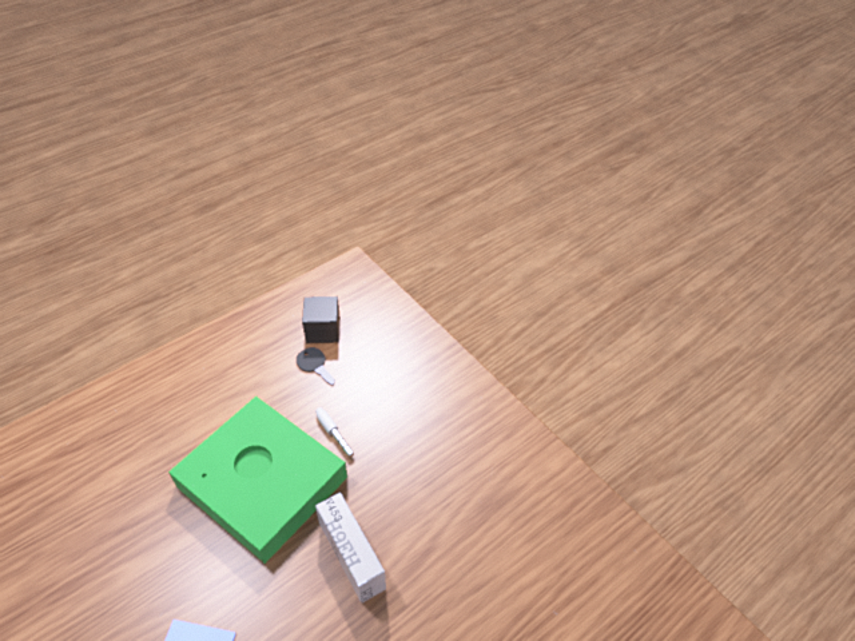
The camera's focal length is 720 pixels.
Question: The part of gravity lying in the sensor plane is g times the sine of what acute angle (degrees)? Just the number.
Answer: 41

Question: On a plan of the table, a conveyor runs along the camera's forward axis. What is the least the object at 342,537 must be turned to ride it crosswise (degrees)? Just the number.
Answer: 59

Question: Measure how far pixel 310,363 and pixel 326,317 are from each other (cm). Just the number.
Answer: 5

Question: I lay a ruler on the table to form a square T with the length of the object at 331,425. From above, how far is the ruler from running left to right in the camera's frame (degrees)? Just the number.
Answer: 37

